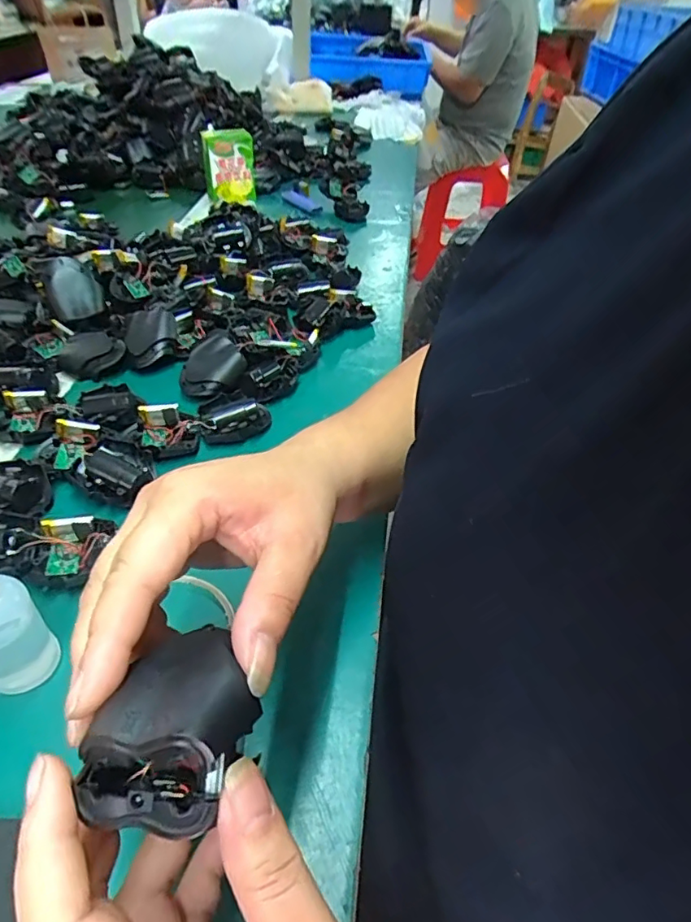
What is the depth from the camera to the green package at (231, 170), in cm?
79.9
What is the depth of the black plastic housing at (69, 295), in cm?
54.5
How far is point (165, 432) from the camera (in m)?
0.436
